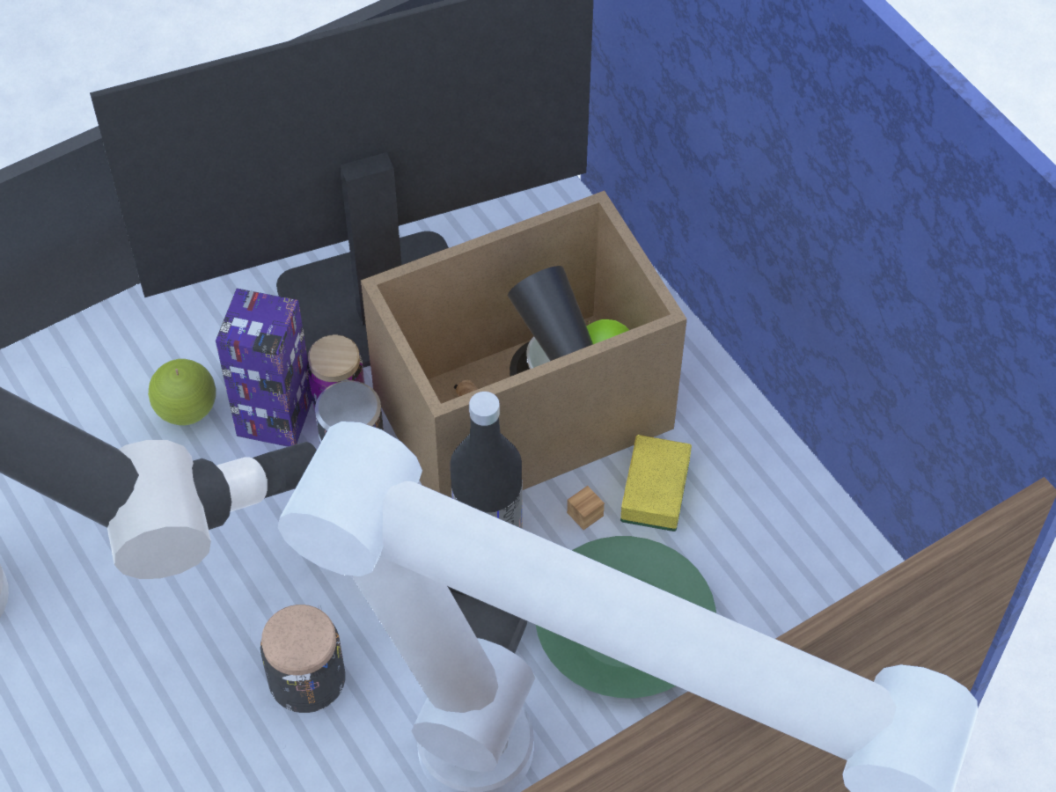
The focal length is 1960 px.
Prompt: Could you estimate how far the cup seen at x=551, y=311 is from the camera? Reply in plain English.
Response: Seen from the camera, the cup seen at x=551, y=311 lies at a depth of 2.2 m.

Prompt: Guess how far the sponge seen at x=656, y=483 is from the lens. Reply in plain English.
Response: Measured from the camera, the sponge seen at x=656, y=483 is 2.2 m away.

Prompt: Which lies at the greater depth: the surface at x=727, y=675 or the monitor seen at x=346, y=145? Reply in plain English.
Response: For the surface at x=727, y=675 versus the monitor seen at x=346, y=145, the deeper object is the monitor seen at x=346, y=145.

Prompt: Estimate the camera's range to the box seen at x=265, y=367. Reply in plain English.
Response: The box seen at x=265, y=367 sits 2.2 m from the camera.

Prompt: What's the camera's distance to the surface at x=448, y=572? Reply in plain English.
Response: The distance between the lens and the surface at x=448, y=572 is 1.7 m.

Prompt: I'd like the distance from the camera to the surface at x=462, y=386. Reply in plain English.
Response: The camera sees the surface at x=462, y=386 at a depth of 2.3 m.

